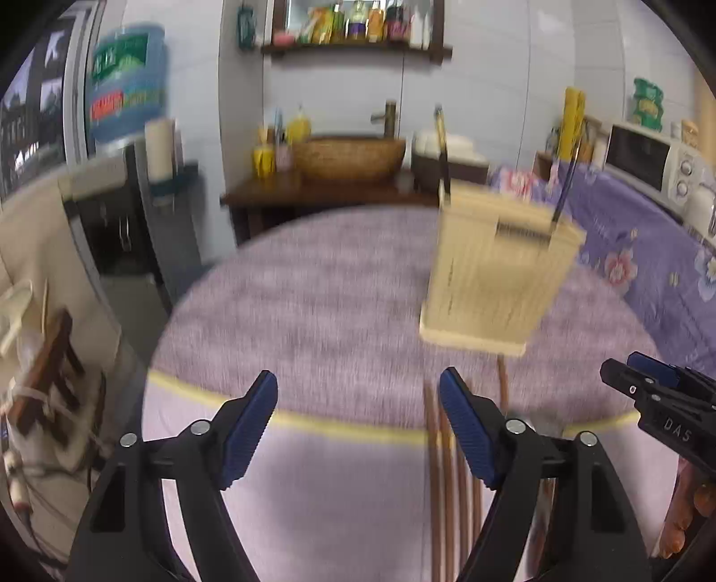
What depth would a depth sensor at the camera report for point (380, 371)?
[1] 0.427 meters
[2] 0.265 meters
[2] 0.265 meters

Which is farther away in this picture, point (286, 79) or point (382, 408)?
[1] point (286, 79)
[2] point (382, 408)
[1] point (286, 79)

Would point (513, 88) be more than 0.4 meters from the camera in this shot?
[1] Yes
[2] No
[1] Yes

Please give distance of point (380, 371) from point (509, 115).
[1] 1.307 meters
[2] 0.748 meters
[1] 1.307 meters

